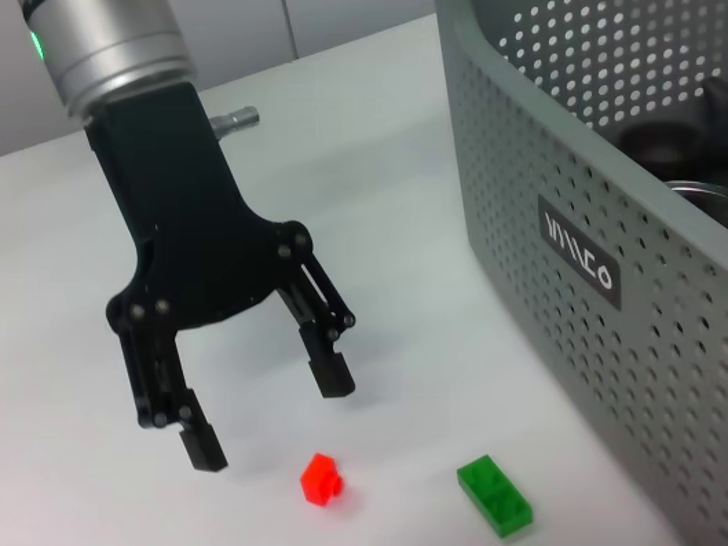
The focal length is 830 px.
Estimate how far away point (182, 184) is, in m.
0.332
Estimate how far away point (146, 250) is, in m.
0.330
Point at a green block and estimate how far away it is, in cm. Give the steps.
Pixel: (485, 483)
Opposite edges: (479, 508), (510, 483)
Span in the image = √((510 − 479)² + (508 − 483)²) = 40 px
Physical span ≈ 1.6 cm
Depth = focal length × physical span ÷ span in the image = 830 × 1.6 ÷ 40 = 33.2 cm
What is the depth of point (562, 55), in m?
0.466
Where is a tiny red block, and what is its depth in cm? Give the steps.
Pixel: (322, 484)
Opposite edges: (310, 500), (335, 462)
Span in the image = √((335 − 310)² + (500 − 462)²) = 45 px
Physical span ≈ 1.9 cm
Depth = focal length × physical span ÷ span in the image = 830 × 1.9 ÷ 45 = 35.0 cm
